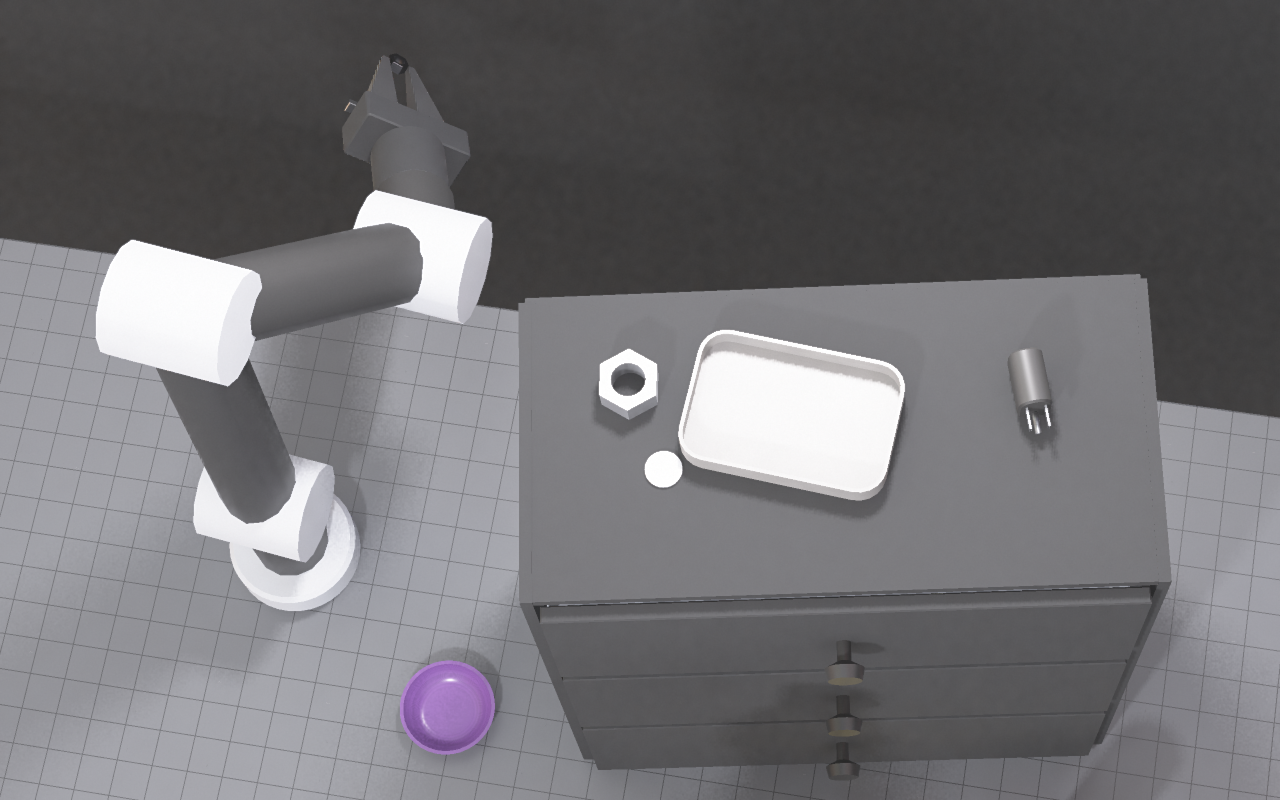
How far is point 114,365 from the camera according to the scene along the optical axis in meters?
2.478

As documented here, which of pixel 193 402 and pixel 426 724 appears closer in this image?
pixel 193 402

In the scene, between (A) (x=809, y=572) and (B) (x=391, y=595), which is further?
(B) (x=391, y=595)

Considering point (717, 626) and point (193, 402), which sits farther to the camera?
point (193, 402)

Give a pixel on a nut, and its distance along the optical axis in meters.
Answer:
[620, 368], 1.889 meters

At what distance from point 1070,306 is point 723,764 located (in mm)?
594

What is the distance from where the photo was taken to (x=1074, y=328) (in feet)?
6.203

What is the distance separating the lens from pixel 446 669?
7.719 feet

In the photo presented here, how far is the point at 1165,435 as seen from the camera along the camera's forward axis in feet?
7.848

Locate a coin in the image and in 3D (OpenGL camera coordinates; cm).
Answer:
[663,469], at (1.6, -4.7, -187.5)

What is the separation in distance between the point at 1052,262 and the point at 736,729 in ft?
2.596

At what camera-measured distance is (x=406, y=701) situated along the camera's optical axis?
2343 millimetres

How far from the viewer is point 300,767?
2346mm

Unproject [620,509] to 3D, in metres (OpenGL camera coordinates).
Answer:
(-0.013, -0.074, -1.870)

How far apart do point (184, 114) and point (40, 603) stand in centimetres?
61.3

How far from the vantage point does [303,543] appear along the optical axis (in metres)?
2.242

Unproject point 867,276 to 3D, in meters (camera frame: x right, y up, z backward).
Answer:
(0.238, 0.129, -2.895)

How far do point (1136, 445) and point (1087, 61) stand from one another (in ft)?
1.912

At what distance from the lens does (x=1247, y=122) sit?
2.403 metres
